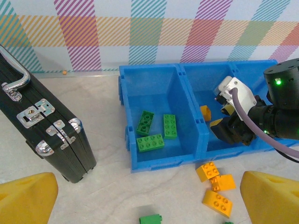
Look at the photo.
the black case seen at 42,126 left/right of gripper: left
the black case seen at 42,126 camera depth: 0.231 meters
